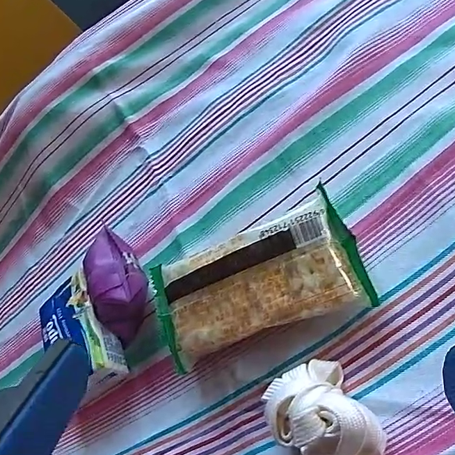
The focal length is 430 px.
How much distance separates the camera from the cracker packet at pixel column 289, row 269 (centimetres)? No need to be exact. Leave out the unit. 19
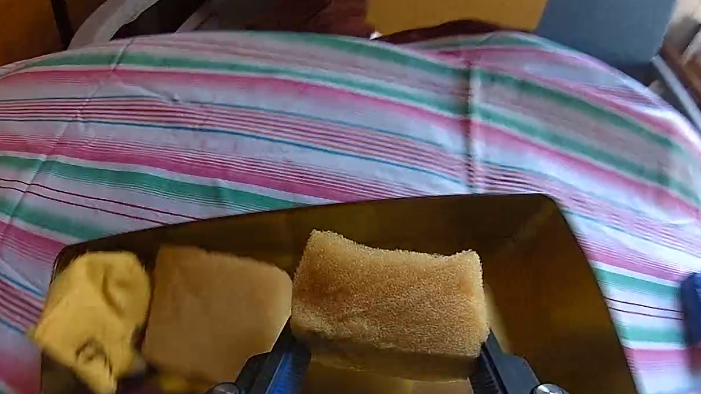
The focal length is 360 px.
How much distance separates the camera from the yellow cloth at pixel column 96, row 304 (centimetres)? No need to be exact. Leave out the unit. 11
